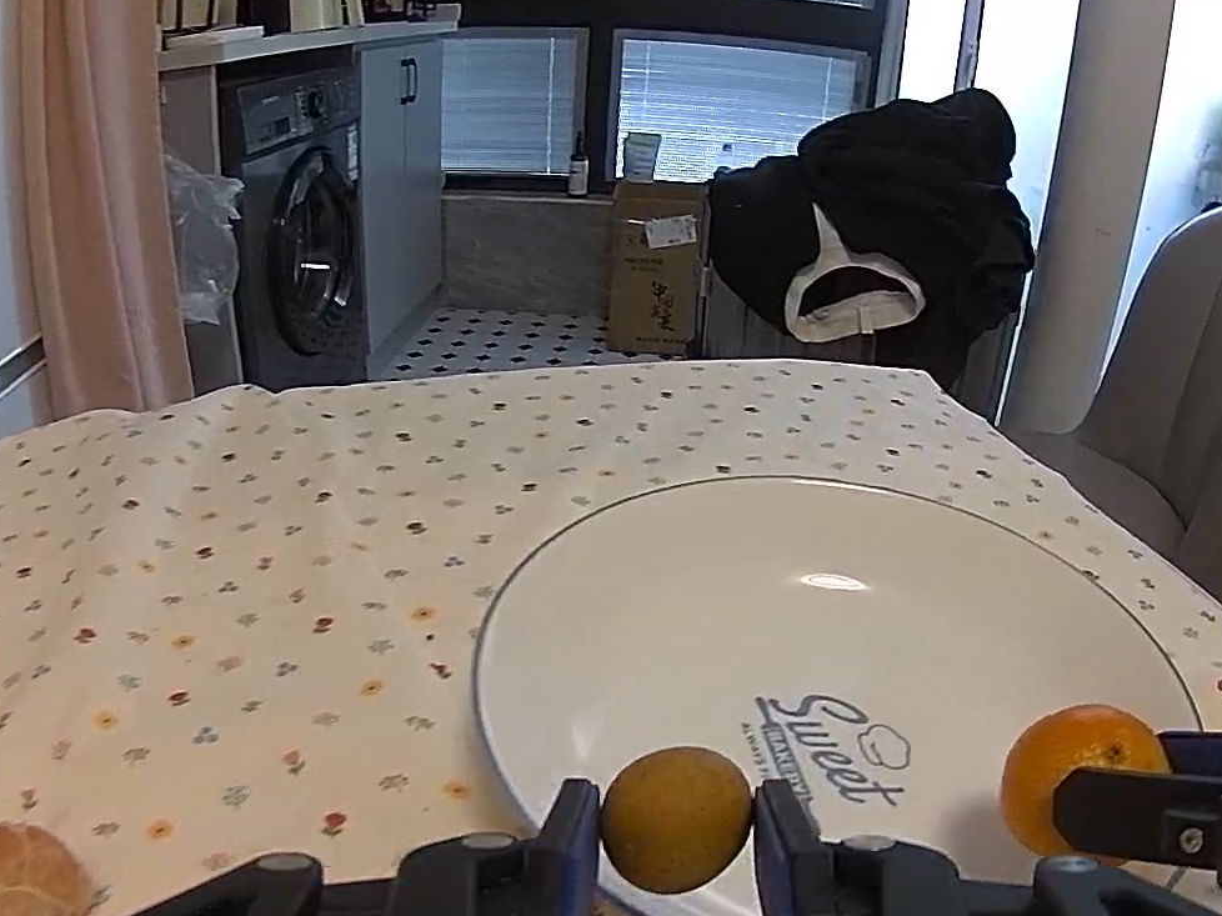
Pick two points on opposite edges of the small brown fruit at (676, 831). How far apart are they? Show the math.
Actual size: about 2.3 cm
Edge pixels: (676, 747), (676, 894)
Apparent size = 894 - 747 = 147 px
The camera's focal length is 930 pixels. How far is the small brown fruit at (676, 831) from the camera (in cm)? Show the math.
Depth = focal length * actual size / apparent size = 930 * 2.3 / 147 = 14.6 cm
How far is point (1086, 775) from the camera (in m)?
0.18
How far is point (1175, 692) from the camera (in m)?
0.25
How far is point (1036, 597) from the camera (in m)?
0.30
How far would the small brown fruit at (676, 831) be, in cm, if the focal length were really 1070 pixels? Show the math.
Depth = focal length * actual size / apparent size = 1070 * 2.3 / 147 = 16.7 cm
